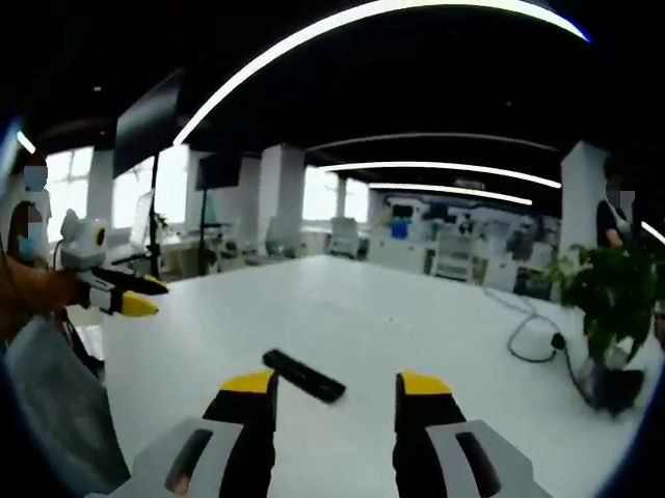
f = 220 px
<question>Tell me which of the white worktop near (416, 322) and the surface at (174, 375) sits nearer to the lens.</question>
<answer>The surface at (174, 375).</answer>
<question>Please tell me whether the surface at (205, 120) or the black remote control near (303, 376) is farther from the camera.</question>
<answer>The surface at (205, 120).</answer>
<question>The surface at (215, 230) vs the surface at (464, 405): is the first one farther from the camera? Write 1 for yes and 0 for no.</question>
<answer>1</answer>
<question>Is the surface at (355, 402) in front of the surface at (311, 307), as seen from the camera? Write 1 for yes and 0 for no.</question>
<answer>1</answer>
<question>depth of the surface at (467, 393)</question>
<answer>Approx. 265 millimeters.</answer>
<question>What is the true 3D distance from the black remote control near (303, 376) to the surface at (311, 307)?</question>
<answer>Approx. 291 millimeters.</answer>
